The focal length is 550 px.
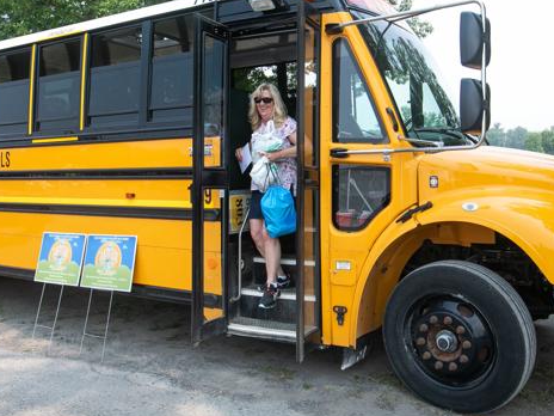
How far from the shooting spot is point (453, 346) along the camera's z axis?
11.0ft

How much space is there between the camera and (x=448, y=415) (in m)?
3.41

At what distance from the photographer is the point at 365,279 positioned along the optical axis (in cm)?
358

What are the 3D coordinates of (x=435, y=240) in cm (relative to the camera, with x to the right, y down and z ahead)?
(105, 22, 369)

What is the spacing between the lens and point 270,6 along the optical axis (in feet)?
12.5

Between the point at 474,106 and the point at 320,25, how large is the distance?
125 centimetres

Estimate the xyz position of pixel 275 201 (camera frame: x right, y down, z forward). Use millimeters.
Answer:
(-12, -49, 3971)

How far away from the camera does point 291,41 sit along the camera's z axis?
4350 mm

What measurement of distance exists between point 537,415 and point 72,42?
4682 millimetres

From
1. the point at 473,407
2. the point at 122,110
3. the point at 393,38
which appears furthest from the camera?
the point at 122,110

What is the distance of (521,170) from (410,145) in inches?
26.5

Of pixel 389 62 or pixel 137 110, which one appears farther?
pixel 137 110

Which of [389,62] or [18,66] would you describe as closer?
[389,62]

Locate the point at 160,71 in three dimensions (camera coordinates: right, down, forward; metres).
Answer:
(-0.95, -1.11, 4.49)

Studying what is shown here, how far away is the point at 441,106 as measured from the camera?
4162 mm

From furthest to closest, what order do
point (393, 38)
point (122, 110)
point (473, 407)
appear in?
point (122, 110), point (393, 38), point (473, 407)

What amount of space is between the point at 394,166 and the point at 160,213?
6.44 feet

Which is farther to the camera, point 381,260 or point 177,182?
point 177,182

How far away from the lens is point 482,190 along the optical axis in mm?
3298

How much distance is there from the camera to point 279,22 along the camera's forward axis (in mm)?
3878

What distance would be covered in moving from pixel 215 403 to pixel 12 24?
14.1 metres

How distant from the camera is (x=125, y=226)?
4723 millimetres

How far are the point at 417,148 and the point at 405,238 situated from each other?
0.60 meters
